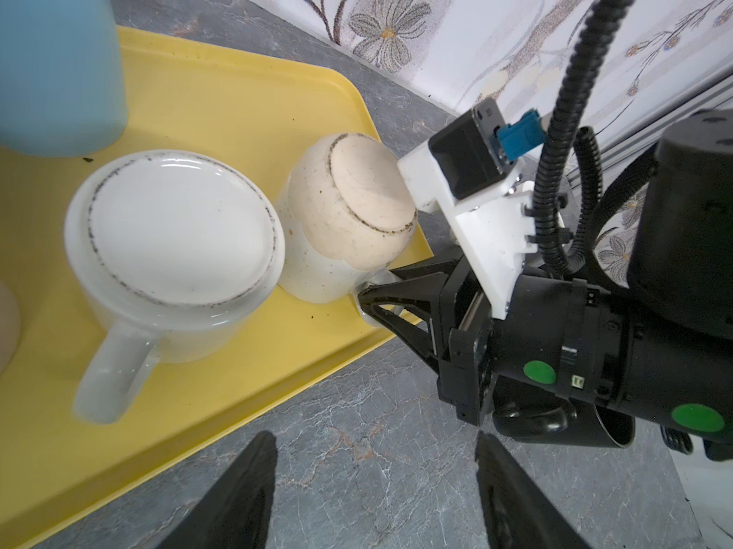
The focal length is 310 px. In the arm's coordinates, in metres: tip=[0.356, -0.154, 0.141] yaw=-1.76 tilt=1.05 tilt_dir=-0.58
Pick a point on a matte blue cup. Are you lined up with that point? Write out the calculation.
Matte blue cup: at (25, 60)
Going straight down, the gripper lands at: (258, 442)
Gap right in the picture ≈ -0.144 m
Gap up in the picture ≈ 0.146 m
Picture right, in the arm's axes = (cos(yaw), sin(yaw)) = (cos(-1.76), sin(-1.76)) = (-0.188, -0.982)
Picture up, in the arm's axes = (-sin(yaw), cos(yaw)) = (0.982, -0.188)
Move = gap right × picture right + gap up × picture up = -0.144 × (-0.188, -0.982) + 0.146 × (0.982, -0.188) = (0.170, 0.114) m
Goal = tip + move = (0.356, -0.154) + (0.170, 0.114) = (0.526, -0.040) m
Distance to move = √(0.170² + 0.114²) = 0.205 m
Lined up (within 0.02 m)? 0.205 ≥ 0.02, so no
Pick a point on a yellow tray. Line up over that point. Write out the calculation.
Yellow tray: at (25, 467)
Going straight down, the gripper lands at: (258, 442)
Gap right in the picture ≈ -0.099 m
Gap up in the picture ≈ -0.008 m
Picture right, in the arm's axes = (cos(yaw), sin(yaw)) = (cos(-1.76), sin(-1.76)) = (-0.188, -0.982)
Picture up, in the arm's axes = (-sin(yaw), cos(yaw)) = (0.982, -0.188)
Move = gap right × picture right + gap up × picture up = -0.099 × (-0.188, -0.982) + (-0.008) × (0.982, -0.188) = (0.011, 0.099) m
Goal = tip + move = (0.356, -0.154) + (0.011, 0.099) = (0.367, -0.055) m
Distance to move = √(0.011² + 0.099²) = 0.100 m
Lined up before moving (within 0.02 m)? 0.100 ≥ 0.02, so no
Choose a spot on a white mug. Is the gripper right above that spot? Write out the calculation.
White mug: at (174, 231)
Going straight down, the gripper lands at: (258, 442)
Gap right in the picture ≈ -0.069 m
Gap up in the picture ≈ 0.074 m
Picture right, in the arm's axes = (cos(yaw), sin(yaw)) = (cos(-1.76), sin(-1.76)) = (-0.188, -0.982)
Picture up, in the arm's axes = (-sin(yaw), cos(yaw)) = (0.982, -0.188)
Move = gap right × picture right + gap up × picture up = -0.069 × (-0.188, -0.982) + 0.074 × (0.982, -0.188) = (0.086, 0.054) m
Goal = tip + move = (0.356, -0.154) + (0.086, 0.054) = (0.442, -0.100) m
Distance to move = √(0.086² + 0.054²) = 0.102 m
Lined up (within 0.02 m)? 0.102 ≥ 0.02, so no
